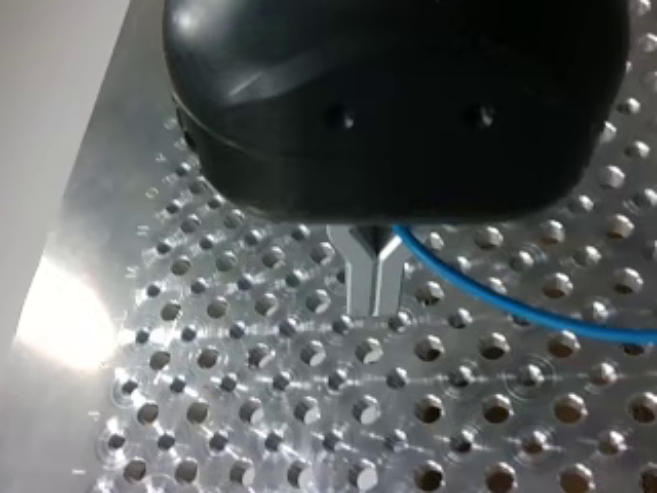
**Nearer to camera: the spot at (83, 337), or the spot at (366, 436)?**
The spot at (366, 436), by the look of it.

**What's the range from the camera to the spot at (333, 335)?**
Roughly 8.5 inches.

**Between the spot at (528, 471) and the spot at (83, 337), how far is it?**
Around 6.9 inches, point to point.

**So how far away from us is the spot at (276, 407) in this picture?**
It's about 8.3 inches away.

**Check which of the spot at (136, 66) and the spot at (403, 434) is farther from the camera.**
The spot at (136, 66).

